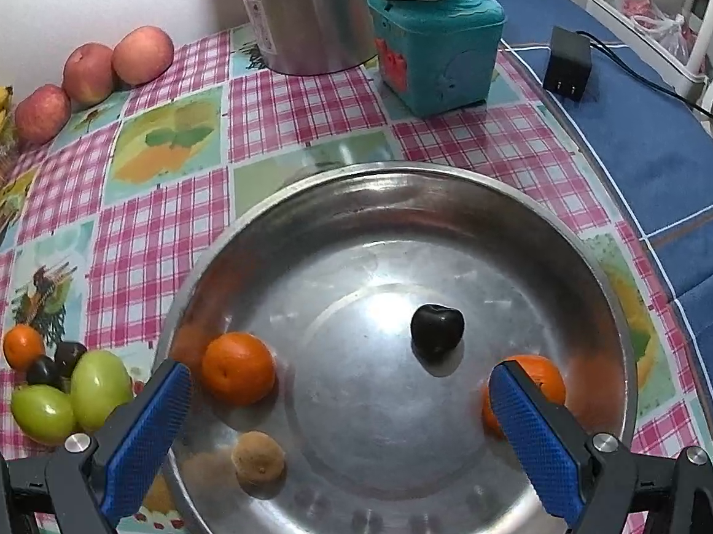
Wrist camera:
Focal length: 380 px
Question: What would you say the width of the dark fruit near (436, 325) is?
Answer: Around 2.5 cm.

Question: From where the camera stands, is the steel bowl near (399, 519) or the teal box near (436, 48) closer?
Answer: The steel bowl.

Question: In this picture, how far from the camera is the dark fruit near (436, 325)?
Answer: Around 16.6 cm.

